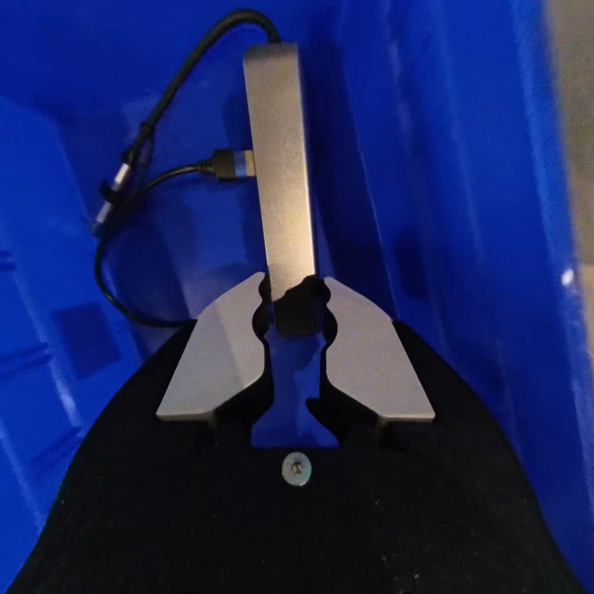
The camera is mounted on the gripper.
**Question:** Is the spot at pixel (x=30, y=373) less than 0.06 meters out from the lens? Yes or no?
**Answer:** No.

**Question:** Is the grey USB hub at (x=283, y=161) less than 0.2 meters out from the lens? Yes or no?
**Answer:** Yes.

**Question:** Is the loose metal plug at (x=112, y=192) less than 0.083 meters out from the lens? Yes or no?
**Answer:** No.

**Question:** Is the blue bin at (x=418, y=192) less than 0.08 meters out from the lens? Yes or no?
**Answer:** No.

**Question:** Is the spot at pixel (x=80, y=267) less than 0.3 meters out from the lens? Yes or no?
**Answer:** Yes.

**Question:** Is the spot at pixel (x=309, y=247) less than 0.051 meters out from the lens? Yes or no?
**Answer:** No.

